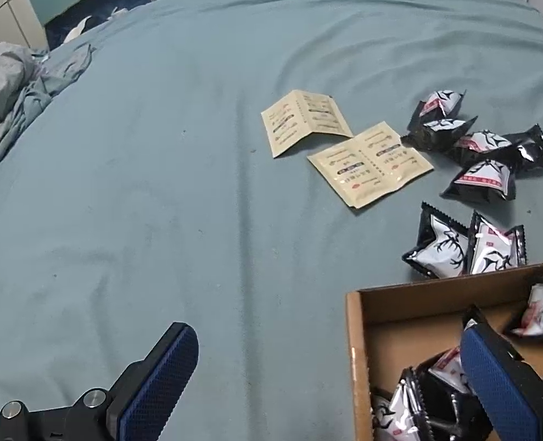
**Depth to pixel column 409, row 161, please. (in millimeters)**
308 mm

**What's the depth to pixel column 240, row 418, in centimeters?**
21.8 cm

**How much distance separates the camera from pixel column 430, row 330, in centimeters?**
22.3 cm

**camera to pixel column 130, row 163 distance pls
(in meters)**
0.398 m

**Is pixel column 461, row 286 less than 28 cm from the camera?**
yes

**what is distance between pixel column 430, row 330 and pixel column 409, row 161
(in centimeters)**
16.5 cm

